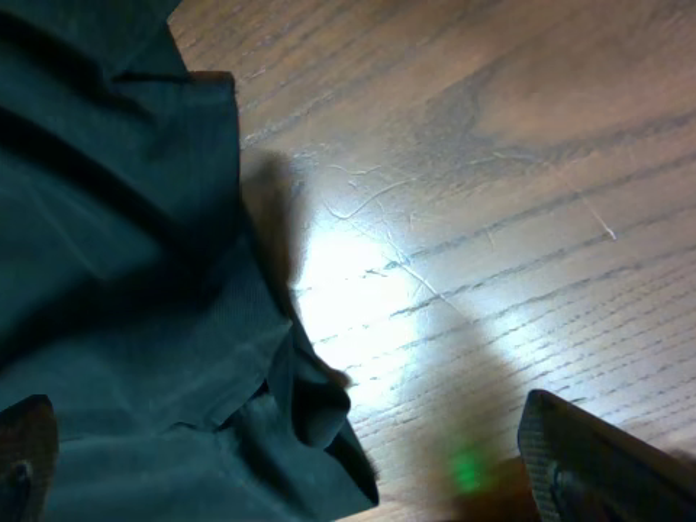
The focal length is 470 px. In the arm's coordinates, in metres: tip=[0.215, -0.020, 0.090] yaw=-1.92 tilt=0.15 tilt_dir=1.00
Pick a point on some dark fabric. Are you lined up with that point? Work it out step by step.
Dark fabric: pixel (42, 267)
Spot straight below the gripper: (324, 245)
Gap right in the image ≈ -0.128 m
Gap up in the image ≈ -0.017 m
Image right, in the arm's axes = (cos(yaw), sin(yaw)) = (cos(-1.92), sin(-1.92)) = (-0.342, -0.940)
Image up, in the arm's axes = (-sin(yaw), cos(yaw)) = (0.940, -0.342)
Move = gap right × image right + gap up × image up = -0.128 × (-0.342, -0.940) + (-0.017) × (0.940, -0.342) = (0.028, 0.126) m
Target = tip + move = (0.215, -0.020) + (0.028, 0.126) = (0.243, 0.106) m
Length of the move = √(0.028² + 0.126²) = 0.129 m
Lined up (within 0.02 m)? 0.129 ≥ 0.02, so no
